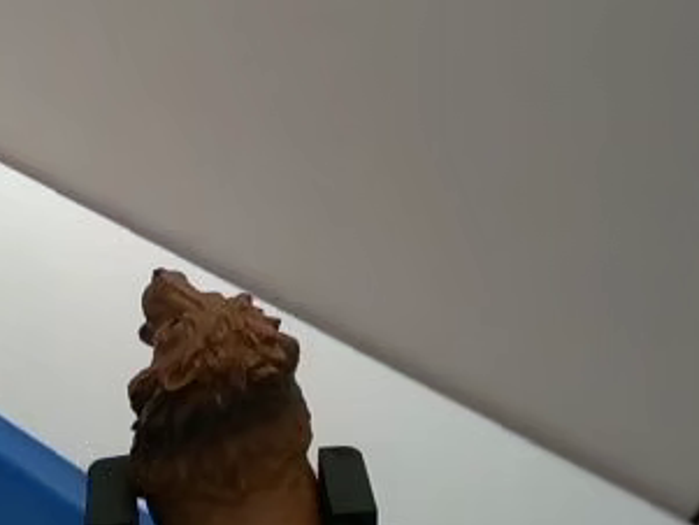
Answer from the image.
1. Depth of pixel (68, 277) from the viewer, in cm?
The depth is 51.7cm.
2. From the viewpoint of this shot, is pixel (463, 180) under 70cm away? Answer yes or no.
yes
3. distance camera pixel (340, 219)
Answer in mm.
Looks like 520mm.
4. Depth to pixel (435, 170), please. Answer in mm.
Approximately 483mm.
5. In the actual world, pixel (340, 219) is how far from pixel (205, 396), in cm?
About 37.0cm, straight-line.
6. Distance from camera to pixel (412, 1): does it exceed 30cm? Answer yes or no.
yes
